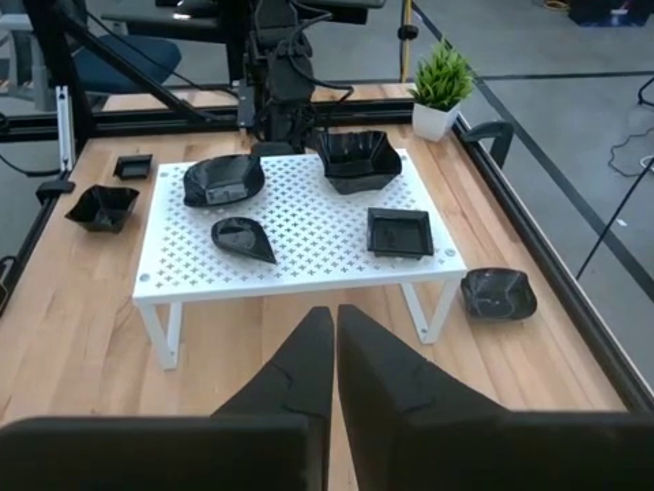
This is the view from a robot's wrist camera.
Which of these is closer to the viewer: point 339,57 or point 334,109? Point 334,109
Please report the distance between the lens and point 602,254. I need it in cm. 189.0 cm
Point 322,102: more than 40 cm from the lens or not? Yep
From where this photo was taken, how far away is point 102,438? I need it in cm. 3.3 cm
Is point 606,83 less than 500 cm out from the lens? Yep
